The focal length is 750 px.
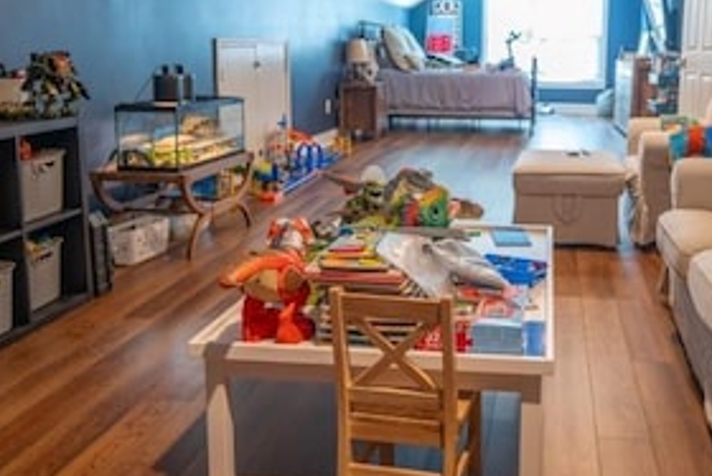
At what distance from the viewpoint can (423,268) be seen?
6.16 ft

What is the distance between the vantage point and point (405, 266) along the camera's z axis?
1842 mm

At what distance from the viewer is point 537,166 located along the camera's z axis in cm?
377

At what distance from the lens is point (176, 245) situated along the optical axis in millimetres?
4141

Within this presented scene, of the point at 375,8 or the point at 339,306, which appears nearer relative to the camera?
the point at 339,306

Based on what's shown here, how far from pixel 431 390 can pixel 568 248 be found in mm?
2413

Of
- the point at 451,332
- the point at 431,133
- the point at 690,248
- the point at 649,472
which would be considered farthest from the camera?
the point at 431,133

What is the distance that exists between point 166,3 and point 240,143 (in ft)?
2.98

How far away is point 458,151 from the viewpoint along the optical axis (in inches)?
274

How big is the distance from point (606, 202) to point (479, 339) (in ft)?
7.33

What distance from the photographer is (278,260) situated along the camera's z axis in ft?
6.04

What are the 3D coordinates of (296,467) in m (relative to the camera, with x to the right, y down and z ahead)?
(-0.14, 0.58, 2.08)

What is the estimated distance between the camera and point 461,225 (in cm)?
251

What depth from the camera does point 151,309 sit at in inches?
128

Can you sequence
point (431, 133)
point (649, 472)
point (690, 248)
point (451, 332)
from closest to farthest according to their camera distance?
point (451, 332) < point (649, 472) < point (690, 248) < point (431, 133)

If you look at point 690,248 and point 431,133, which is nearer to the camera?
point 690,248

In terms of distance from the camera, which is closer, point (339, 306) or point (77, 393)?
point (339, 306)

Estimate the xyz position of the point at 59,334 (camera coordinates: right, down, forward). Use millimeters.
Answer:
(-1059, 335, 3048)

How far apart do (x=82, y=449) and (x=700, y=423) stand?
1.72 metres

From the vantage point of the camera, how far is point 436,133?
8290 millimetres

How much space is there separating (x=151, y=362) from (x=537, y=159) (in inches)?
84.8

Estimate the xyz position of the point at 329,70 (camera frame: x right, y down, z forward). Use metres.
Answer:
(-0.24, -1.71, 7.58)

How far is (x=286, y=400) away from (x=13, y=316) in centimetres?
122
